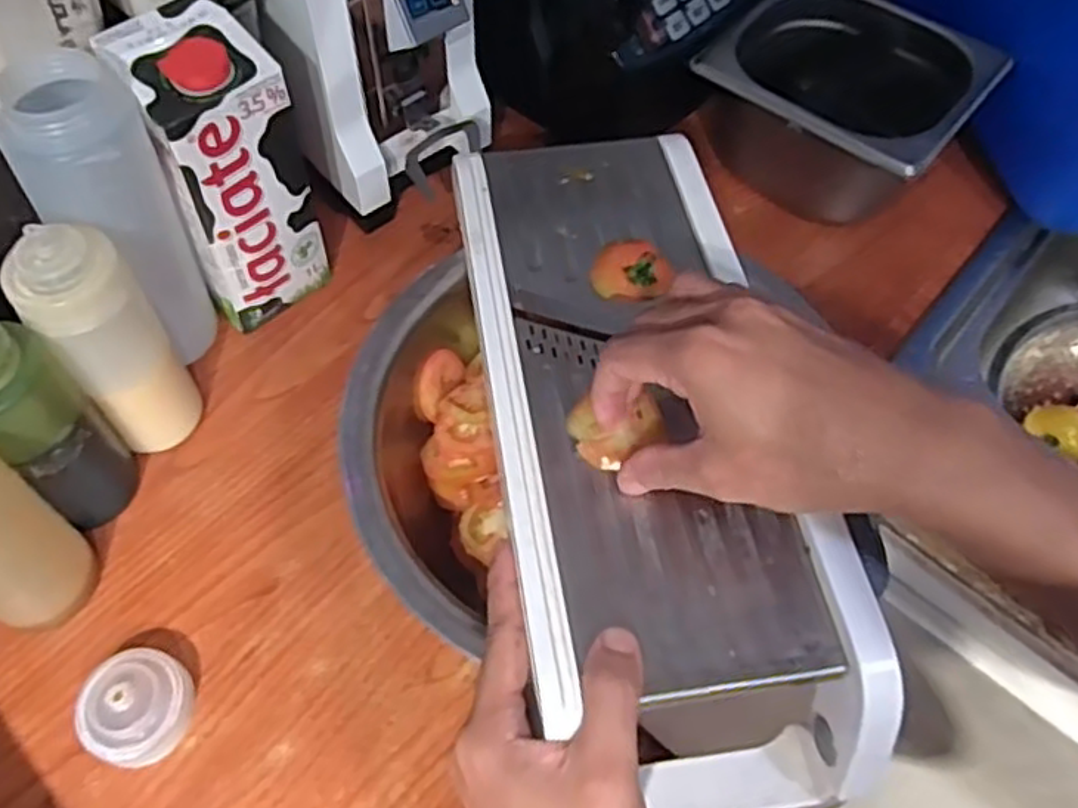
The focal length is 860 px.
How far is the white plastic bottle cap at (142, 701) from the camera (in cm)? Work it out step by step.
Opposite edges: (136, 646), (136, 769)
True size ≈ 6.4 cm
Size in pixels = 769 - 646 = 123 px
Depth = focal length × true size / size in pixels = 860 × 6.4 / 123 = 44.7 cm
